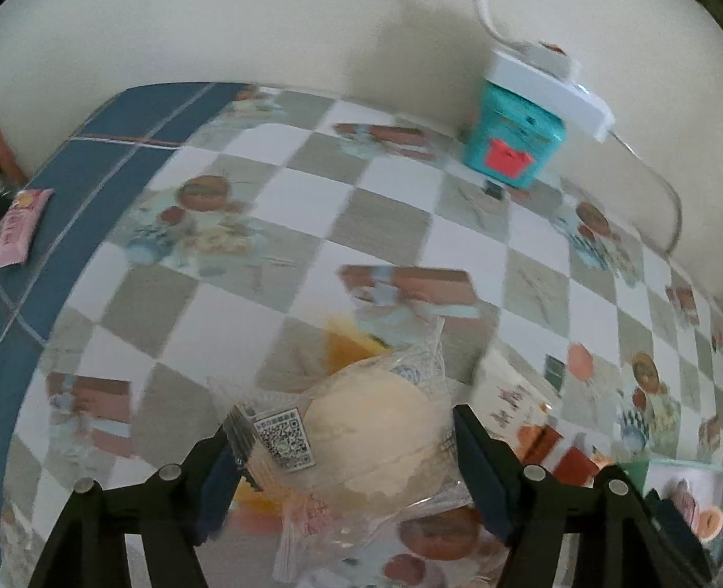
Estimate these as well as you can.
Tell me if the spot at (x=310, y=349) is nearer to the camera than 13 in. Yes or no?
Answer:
yes
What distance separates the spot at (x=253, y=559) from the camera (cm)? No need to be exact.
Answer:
12 cm
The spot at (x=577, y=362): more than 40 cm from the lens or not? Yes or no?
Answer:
no
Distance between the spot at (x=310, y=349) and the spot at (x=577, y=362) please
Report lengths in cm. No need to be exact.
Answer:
20 cm
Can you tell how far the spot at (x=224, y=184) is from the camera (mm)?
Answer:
236 mm
